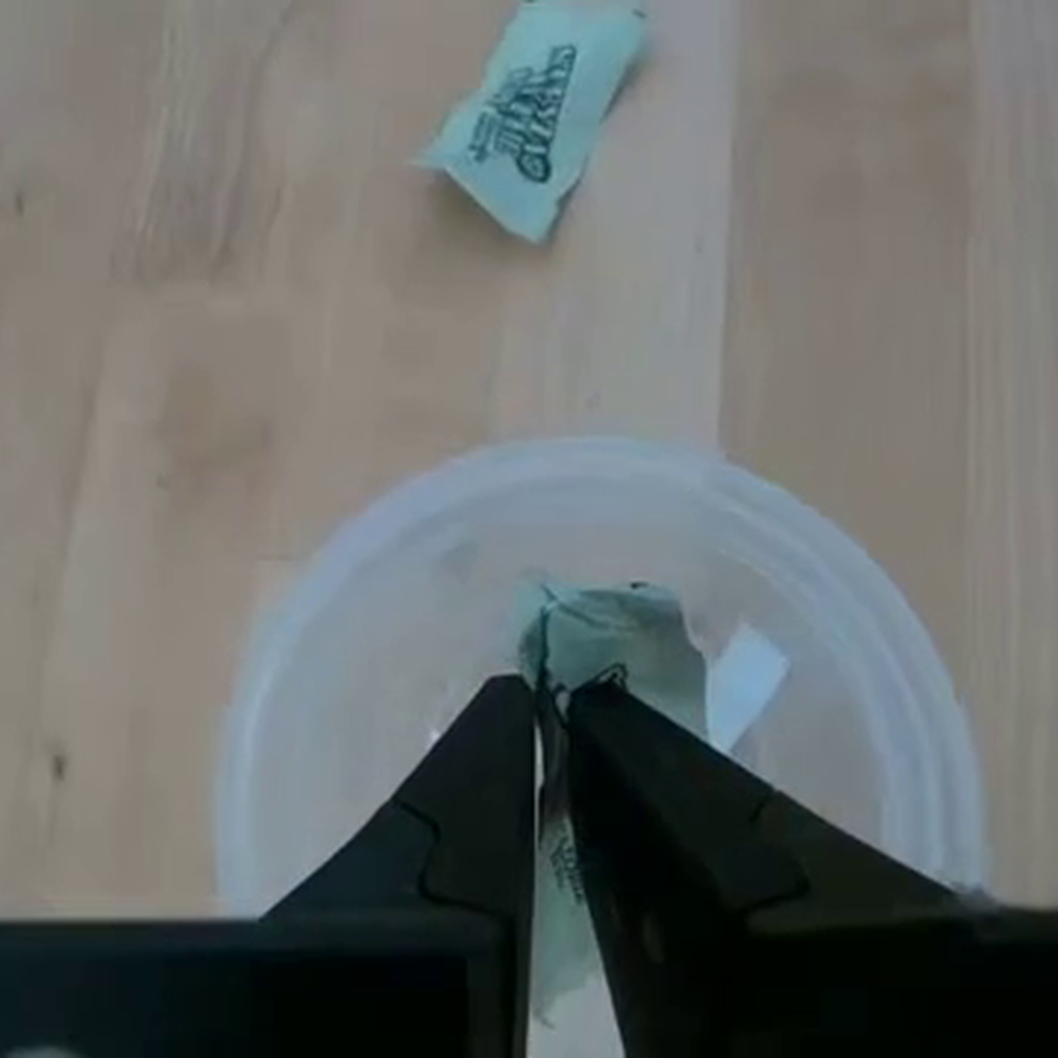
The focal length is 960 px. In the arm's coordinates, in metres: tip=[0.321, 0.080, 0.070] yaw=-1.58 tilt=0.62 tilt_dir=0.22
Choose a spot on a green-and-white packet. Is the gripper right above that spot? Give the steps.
Green-and-white packet: pixel (512, 148)
Spot straight below the gripper: (569, 736)
Offset right in the picture ≈ -0.008 m
Offset up in the picture ≈ 0.127 m
Picture right, in the arm's axes = (cos(yaw), sin(yaw)) = (cos(-1.58), sin(-1.58)) = (-0.009, -1.000)
Picture up, in the arm's axes = (-sin(yaw), cos(yaw)) = (1.000, -0.009)
Move = offset right × picture right + offset up × picture up = -0.008 × (-0.009, -1.000) + 0.127 × (1.000, -0.009) = (0.127, 0.007) m
Goal = tip + move = (0.321, 0.080) + (0.127, 0.007) = (0.448, 0.087) m
Distance to move = √(0.127² + 0.007²) = 0.127 m
Lined up (within 0.02 m)? 0.127 ≥ 0.02, so no
